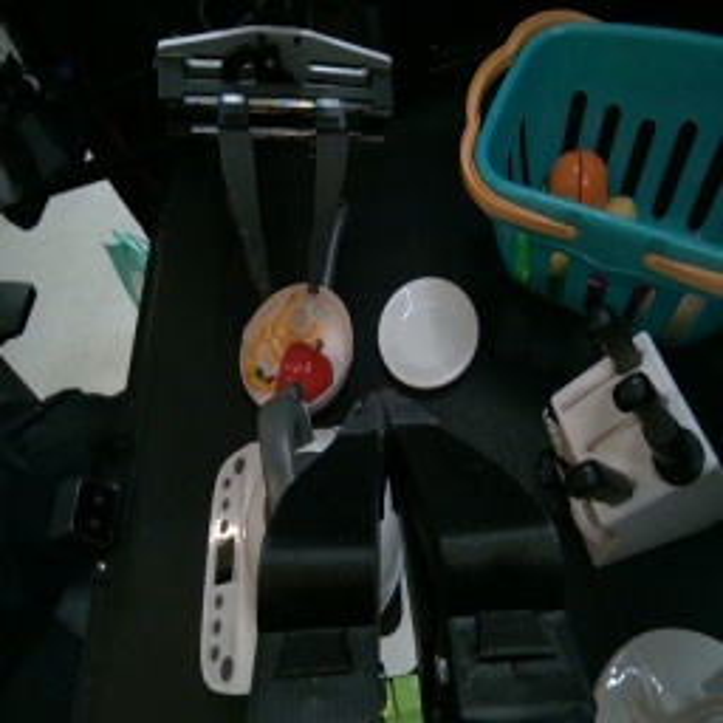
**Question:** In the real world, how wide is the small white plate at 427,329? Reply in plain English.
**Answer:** The small white plate at 427,329 has a width of 10.0 centimetres.

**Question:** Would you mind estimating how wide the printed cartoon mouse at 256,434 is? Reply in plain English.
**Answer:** No printed cartoon mouse in view, so I can't say.

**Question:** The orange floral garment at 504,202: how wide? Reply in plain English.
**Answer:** I don't see the orange floral garment anywhere in the frame.

